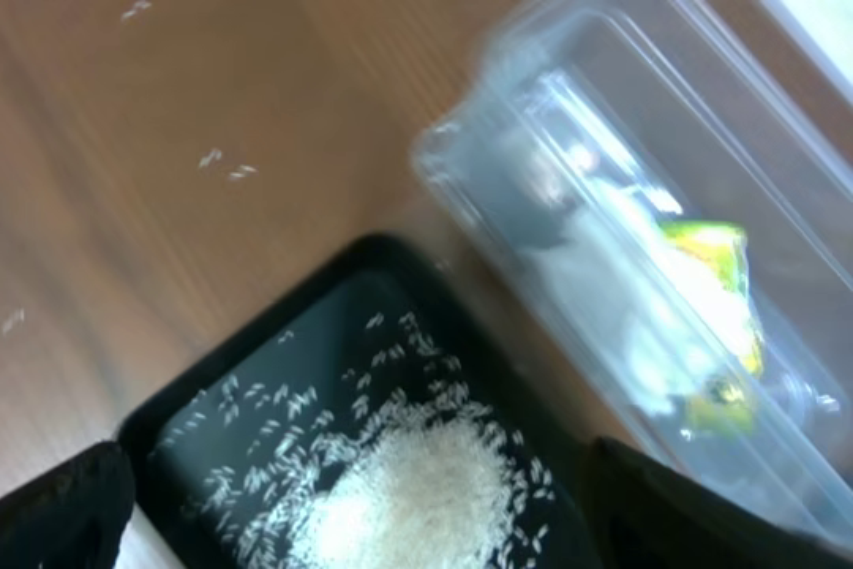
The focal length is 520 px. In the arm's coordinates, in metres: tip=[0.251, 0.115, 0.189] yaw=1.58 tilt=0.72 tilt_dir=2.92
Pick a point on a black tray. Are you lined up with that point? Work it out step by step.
Black tray: pixel (313, 342)
Spot straight below the gripper: (278, 431)
Gap right in the image ≈ 0.017 m
Gap up in the image ≈ 0.051 m
Image right, in the arm's axes = (cos(yaw), sin(yaw)) = (cos(1.58), sin(1.58)) = (-0.009, 1.000)
Image up, in the arm's axes = (-sin(yaw), cos(yaw)) = (-1.000, -0.009)
Move = gap right * image right + gap up * image up = 0.017 * (-0.009, 1.000) + 0.051 * (-1.000, -0.009) = (-0.051, 0.017) m
Target = tip + move = (0.251, 0.115) + (-0.051, 0.017) = (0.200, 0.132) m
Length of the move = sqrt((-0.051)^2 + 0.017^2) = 0.054 m
Lined up (within 0.02 m)? 0.054 >= 0.02, so no
